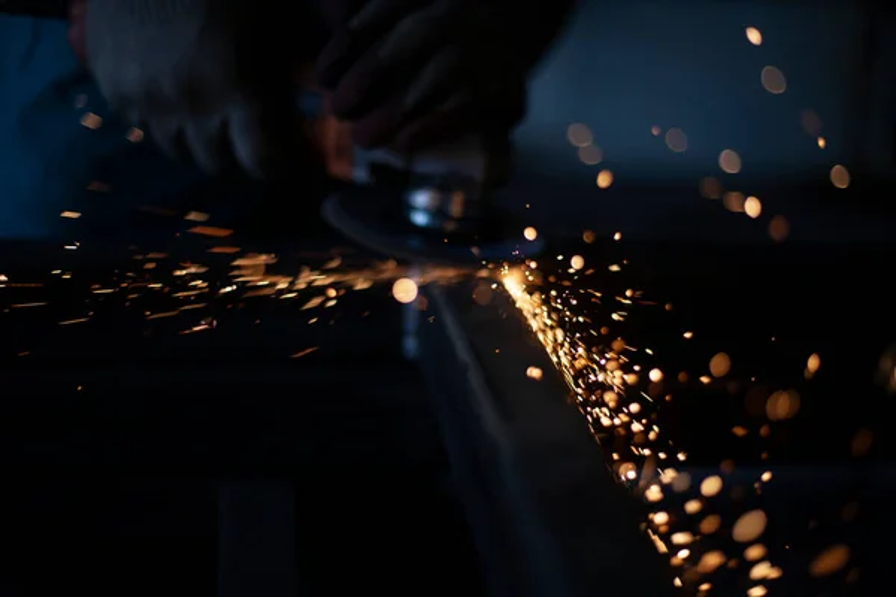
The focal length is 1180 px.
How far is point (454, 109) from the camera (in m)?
0.674
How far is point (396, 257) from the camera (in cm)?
65.4
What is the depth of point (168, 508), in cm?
53.4
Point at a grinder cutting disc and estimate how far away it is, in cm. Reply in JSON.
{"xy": [418, 242], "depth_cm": 64.8}
